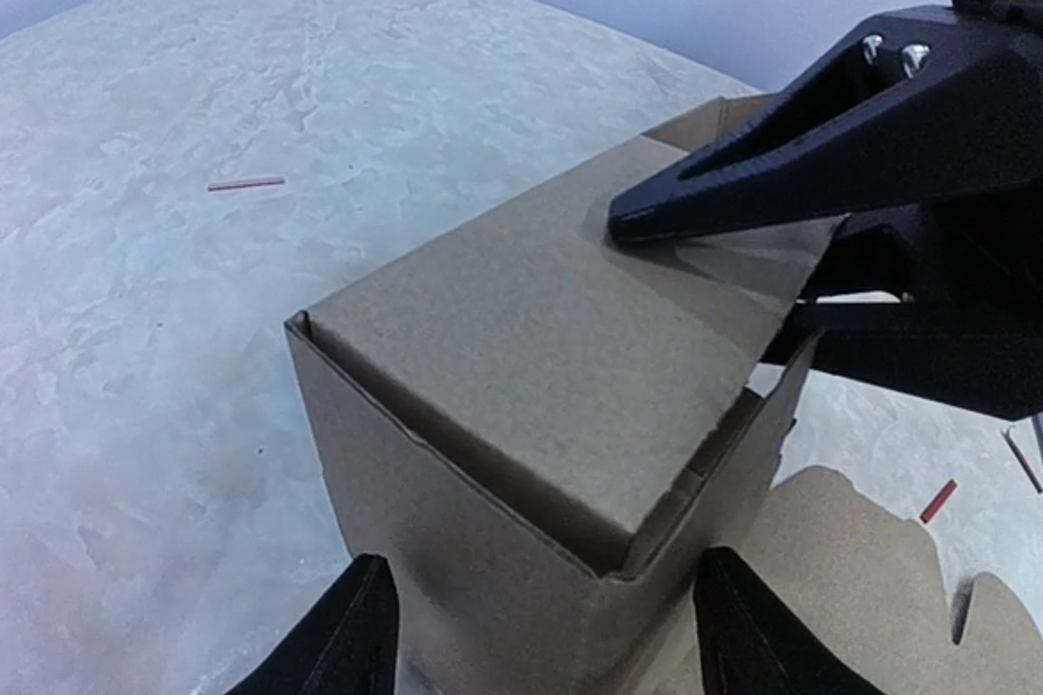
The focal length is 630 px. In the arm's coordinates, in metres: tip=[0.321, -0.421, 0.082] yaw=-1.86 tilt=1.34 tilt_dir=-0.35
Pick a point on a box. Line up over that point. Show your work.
Box: pixel (540, 428)
Where the gripper would land: (543, 580)
Offset right in the picture ≈ -0.008 m
Offset up in the picture ≈ 0.006 m
Picture right, in the arm's axes = (cos(yaw), sin(yaw)) = (cos(-1.86), sin(-1.86)) = (-0.285, -0.958)
Picture up, in the arm's axes = (-sin(yaw), cos(yaw)) = (0.958, -0.285)
Move = offset right × picture right + offset up × picture up = -0.008 × (-0.285, -0.958) + 0.006 × (0.958, -0.285) = (0.008, 0.006) m
Goal = tip + move = (0.321, -0.421) + (0.008, 0.006) = (0.329, -0.415) m
Distance to move = √(0.008² + 0.006²) = 0.010 m
Lined up to begin with (within 0.02 m)? 0.010 < 0.02, so yes
